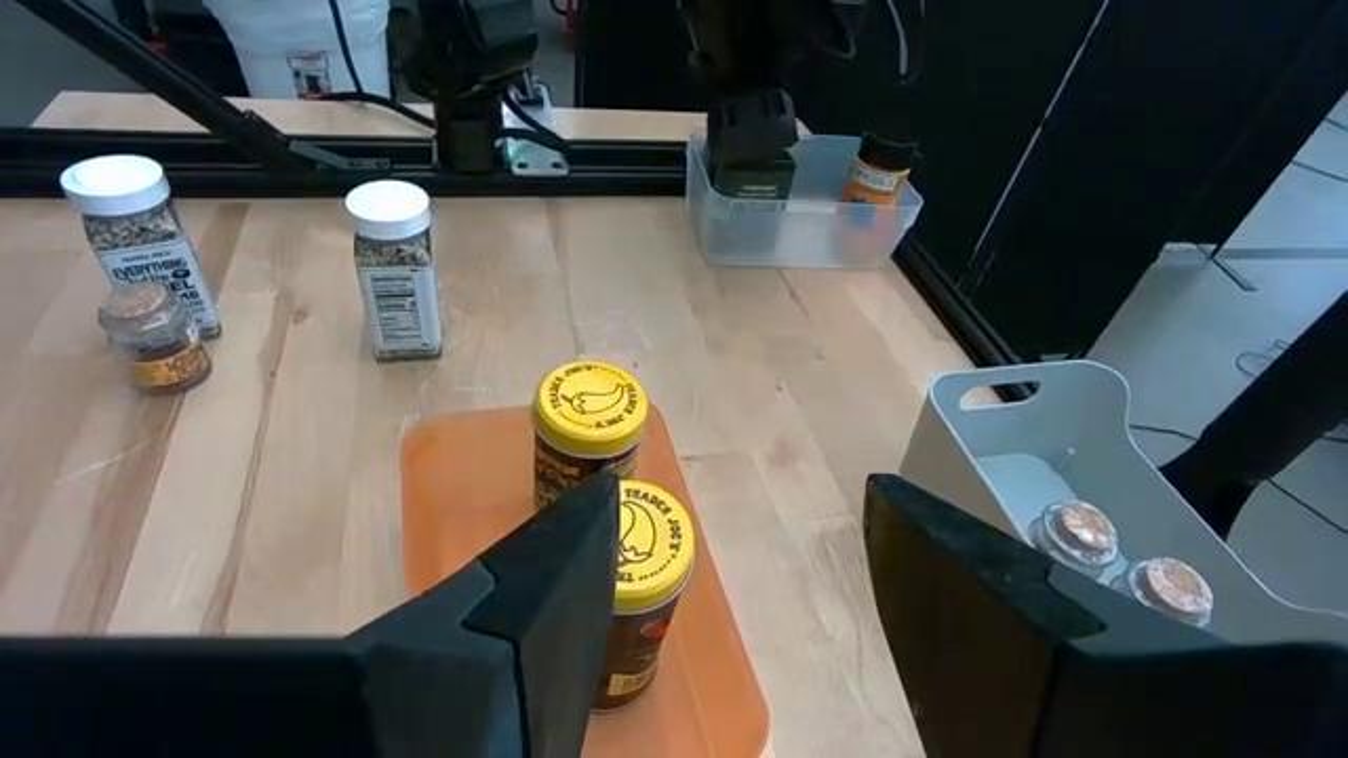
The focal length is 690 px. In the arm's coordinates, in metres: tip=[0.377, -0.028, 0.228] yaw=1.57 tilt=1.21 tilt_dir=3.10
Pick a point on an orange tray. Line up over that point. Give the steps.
Orange tray: at (700, 716)
Where the gripper would land: below the picture
Gap right in the picture ≈ 0.019 m
Gap up in the picture ≈ 0.063 m
Picture right, in the arm's axes = (cos(yaw), sin(yaw)) = (cos(1.57), sin(1.57)) = (0.001, 1.000)
Picture up, in the arm's axes = (-sin(yaw), cos(yaw)) = (-1.000, 0.001)
Move = gap right × picture right + gap up × picture up = 0.019 × (0.001, 1.000) + 0.063 × (-1.000, 0.001) = (-0.063, 0.019) m
Goal = tip + move = (0.377, -0.028) + (-0.063, 0.019) = (0.314, -0.009) m
Length of the move = √((-0.063)² + 0.019²) = 0.066 m
Already lined up (within 0.02 m)? 0.066 ≥ 0.02, so no
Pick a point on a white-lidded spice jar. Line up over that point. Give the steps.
White-lidded spice jar: at (114, 186)
Where the gripper would land: below the picture
Gap right in the picture ≈ -0.300 m
Gap up in the picture ≈ 0.266 m
Picture right, in the arm's axes = (cos(yaw), sin(yaw)) = (cos(1.57), sin(1.57)) = (0.001, 1.000)
Picture up, in the arm's axes = (-sin(yaw), cos(yaw)) = (-1.000, 0.001)
Move = gap right × picture right + gap up × picture up = -0.300 × (0.001, 1.000) + 0.266 × (-1.000, 0.001) = (-0.266, -0.300) m
Goal = tip + move = (0.377, -0.028) + (-0.266, -0.300) = (0.111, -0.328) m
Length of the move = √((-0.266)² + (-0.300)²) = 0.401 m
Already lined up (within 0.02 m)? 0.401 ≥ 0.02, so no
